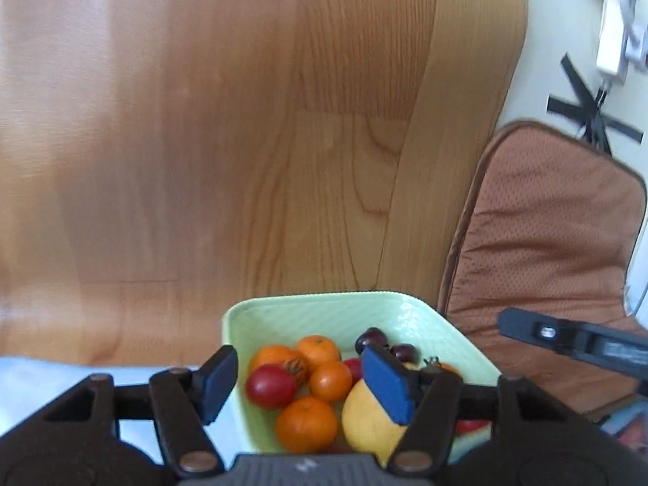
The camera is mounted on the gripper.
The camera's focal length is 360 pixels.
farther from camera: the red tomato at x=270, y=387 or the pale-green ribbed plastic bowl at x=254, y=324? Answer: The pale-green ribbed plastic bowl is the farther one.
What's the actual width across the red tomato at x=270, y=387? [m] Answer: Approximately 0.030 metres.
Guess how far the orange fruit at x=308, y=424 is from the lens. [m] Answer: It's 0.194 metres away.
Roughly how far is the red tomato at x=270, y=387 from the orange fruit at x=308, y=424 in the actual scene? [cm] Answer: Around 3.1 centimetres, point to point.
